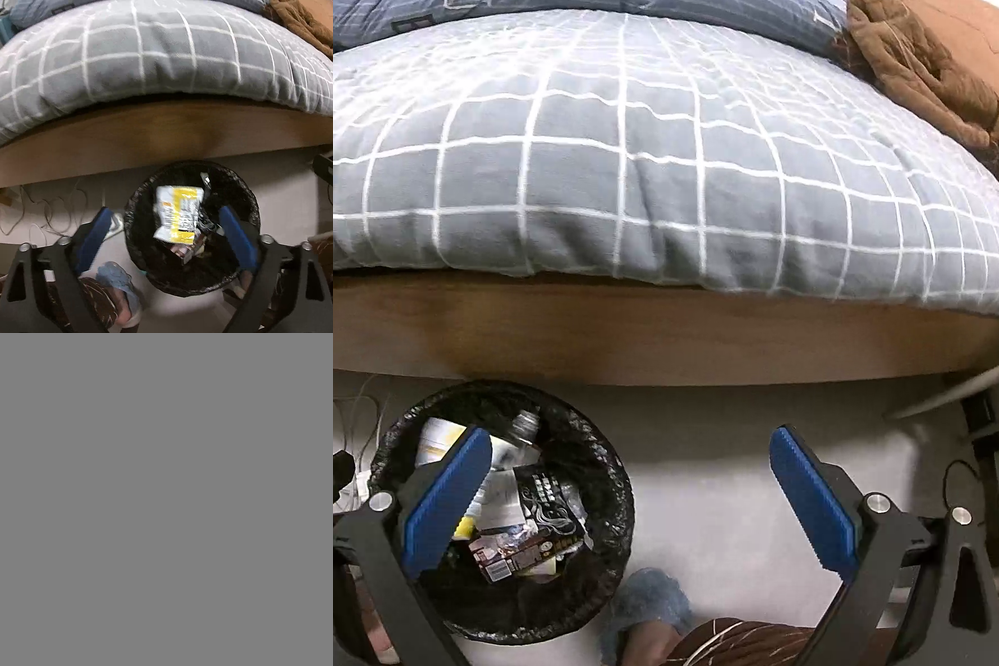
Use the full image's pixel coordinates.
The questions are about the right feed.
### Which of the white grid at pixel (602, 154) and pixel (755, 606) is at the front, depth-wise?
The white grid at pixel (602, 154) is nearer.

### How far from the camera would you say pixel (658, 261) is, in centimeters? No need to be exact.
I'd estimate 18 centimeters.

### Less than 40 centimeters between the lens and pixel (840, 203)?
yes

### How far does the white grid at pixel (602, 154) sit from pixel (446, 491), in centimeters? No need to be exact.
Looks like 16 centimeters.

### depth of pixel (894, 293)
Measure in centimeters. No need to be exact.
Roughly 21 centimeters.

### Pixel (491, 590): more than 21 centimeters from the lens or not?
yes

